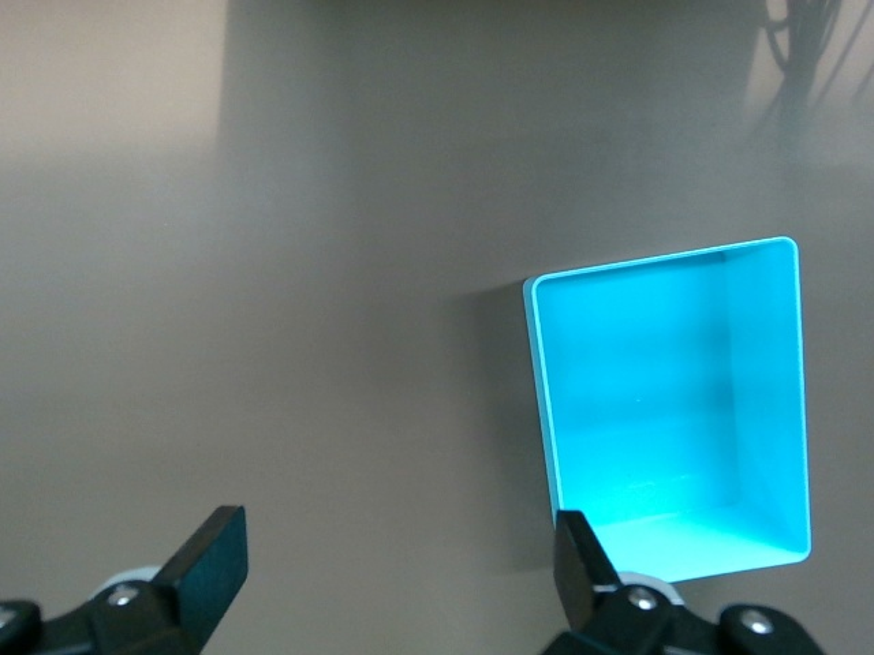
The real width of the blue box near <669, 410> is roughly 23.9cm.
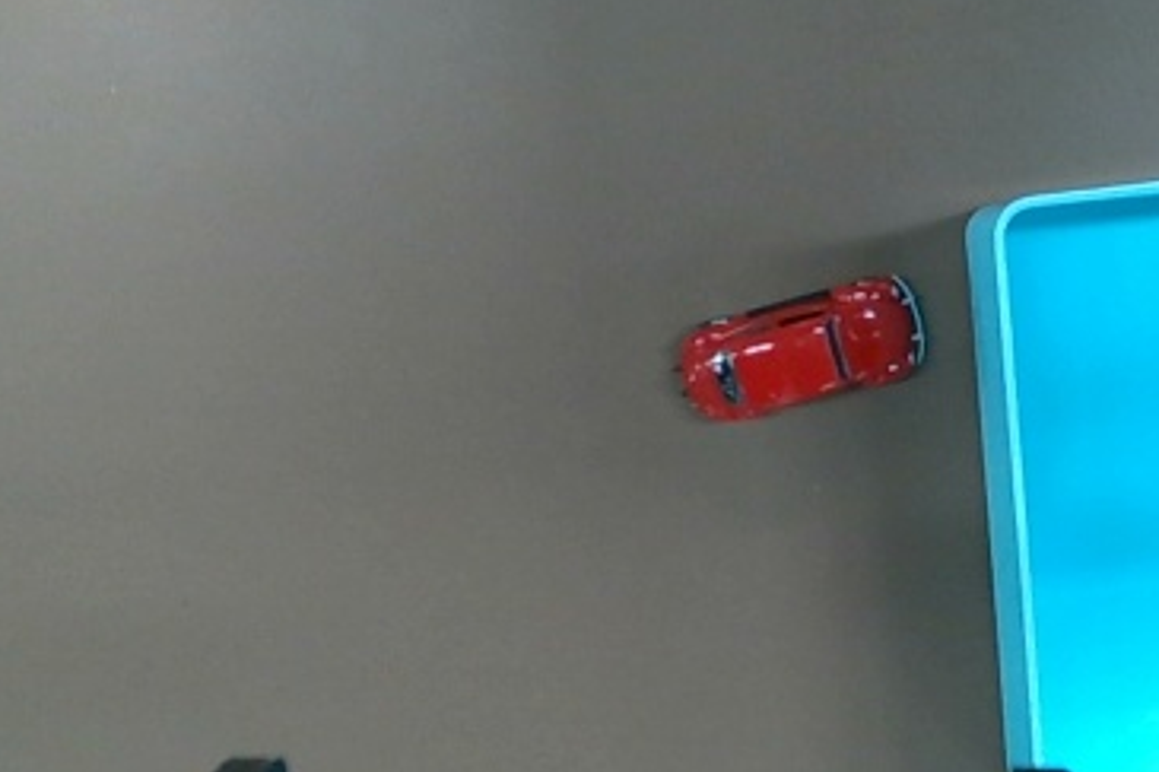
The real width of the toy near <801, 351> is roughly 4.4cm.
